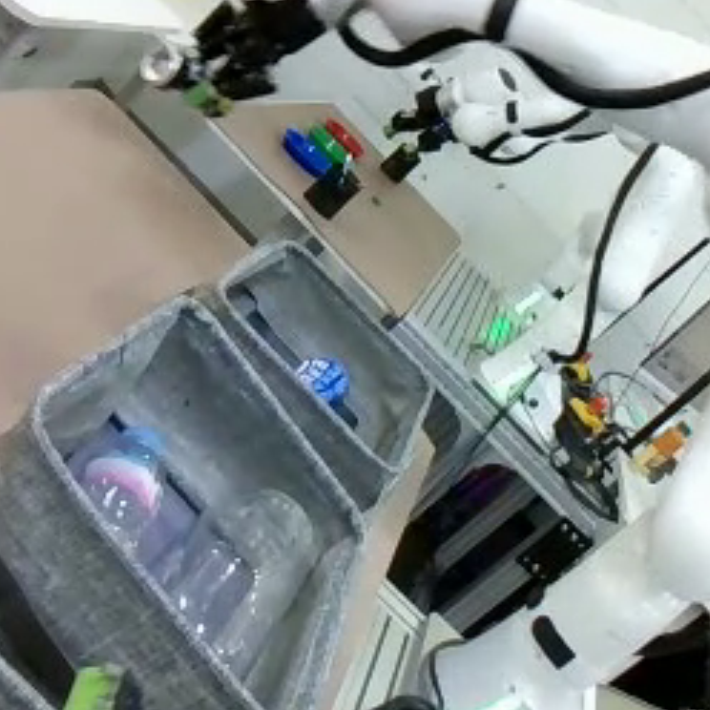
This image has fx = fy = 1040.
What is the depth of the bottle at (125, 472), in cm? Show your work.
Actual span ≈ 5.6 cm
Edges: (103, 447), (158, 509)
Apparent span = √((158 − 103)² + (509 − 447)²) = 83 px
Depth = focal length × actual span ÷ apparent span = 1040 × 5.6 ÷ 83 = 70.2 cm
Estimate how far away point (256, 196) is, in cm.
210.1
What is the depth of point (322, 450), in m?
0.835
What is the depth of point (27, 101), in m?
0.991
